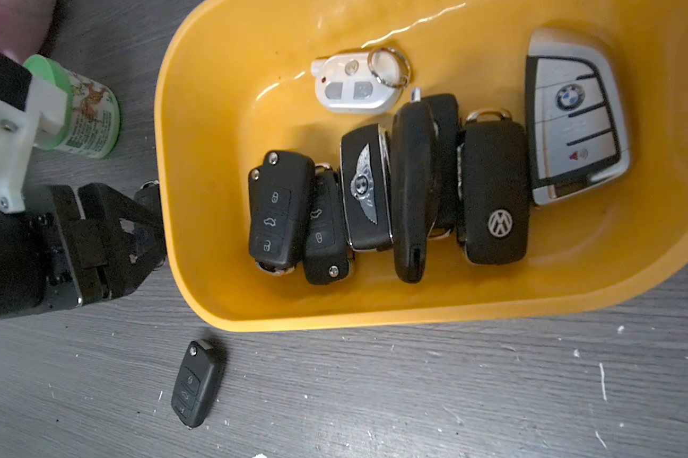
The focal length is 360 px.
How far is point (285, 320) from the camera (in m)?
0.178
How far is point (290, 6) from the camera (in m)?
0.182
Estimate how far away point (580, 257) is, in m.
0.168
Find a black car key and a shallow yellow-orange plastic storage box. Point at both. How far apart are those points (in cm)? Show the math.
Black car key: pixel (494, 143), depth ≈ 16.6 cm
Shallow yellow-orange plastic storage box: pixel (459, 11), depth ≈ 18.5 cm
Difference in the image plane ≈ 7.2 cm
Depth difference = 18.5 - 16.6 = 1.9 cm
Total distance = sqrt(difference in the image plane^2 + depth difference^2) = sqrt(7.2^2 + 1.9^2) = 7.4 cm
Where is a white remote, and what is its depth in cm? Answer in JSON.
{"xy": [579, 152], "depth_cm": 15.6}
